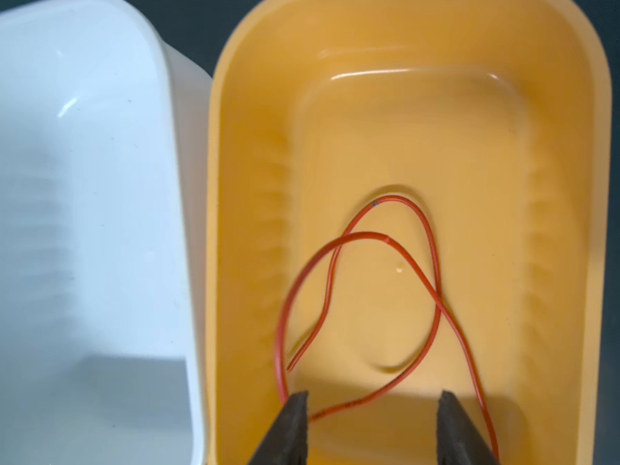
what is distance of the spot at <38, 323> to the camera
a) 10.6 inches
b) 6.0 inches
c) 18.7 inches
a
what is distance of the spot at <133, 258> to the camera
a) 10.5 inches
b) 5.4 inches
a
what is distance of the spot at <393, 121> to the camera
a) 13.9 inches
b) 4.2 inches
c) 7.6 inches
c
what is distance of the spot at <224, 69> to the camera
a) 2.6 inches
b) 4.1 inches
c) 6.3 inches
c
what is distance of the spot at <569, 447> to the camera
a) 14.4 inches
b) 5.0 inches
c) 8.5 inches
b
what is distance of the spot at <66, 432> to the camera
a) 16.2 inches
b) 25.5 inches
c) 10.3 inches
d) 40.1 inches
c
